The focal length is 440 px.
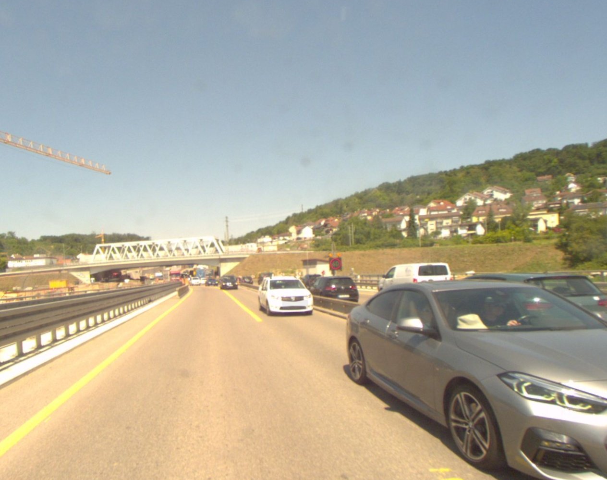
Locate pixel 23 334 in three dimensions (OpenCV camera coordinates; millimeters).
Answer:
(-5401, 1802, 7427)

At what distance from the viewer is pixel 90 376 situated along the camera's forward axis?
22.6ft

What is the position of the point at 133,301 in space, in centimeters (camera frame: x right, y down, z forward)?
(-811, 293, 1949)

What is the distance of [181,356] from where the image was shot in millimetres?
8791

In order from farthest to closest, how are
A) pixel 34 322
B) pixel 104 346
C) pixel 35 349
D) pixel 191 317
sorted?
1. pixel 191 317
2. pixel 104 346
3. pixel 35 349
4. pixel 34 322

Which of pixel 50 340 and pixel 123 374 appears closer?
pixel 123 374

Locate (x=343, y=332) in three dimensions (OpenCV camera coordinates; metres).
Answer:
(0.54, 1.39, 6.64)

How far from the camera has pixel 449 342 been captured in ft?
15.7

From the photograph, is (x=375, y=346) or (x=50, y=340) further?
(x=50, y=340)

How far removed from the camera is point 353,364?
6.11 meters

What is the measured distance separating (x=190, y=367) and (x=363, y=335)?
11.6 feet

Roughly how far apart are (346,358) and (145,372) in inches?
141

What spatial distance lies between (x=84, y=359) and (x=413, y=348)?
7.03m

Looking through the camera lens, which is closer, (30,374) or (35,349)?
(30,374)

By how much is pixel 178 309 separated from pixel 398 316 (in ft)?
57.6

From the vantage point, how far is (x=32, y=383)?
6.34 metres

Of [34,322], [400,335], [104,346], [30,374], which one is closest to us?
[400,335]

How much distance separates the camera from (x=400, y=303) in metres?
5.86

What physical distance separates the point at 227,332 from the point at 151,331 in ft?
8.52

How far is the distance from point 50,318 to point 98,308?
418 centimetres

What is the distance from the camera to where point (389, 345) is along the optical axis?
203 inches

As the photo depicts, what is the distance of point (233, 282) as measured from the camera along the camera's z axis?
168 ft

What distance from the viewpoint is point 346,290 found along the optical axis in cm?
2096
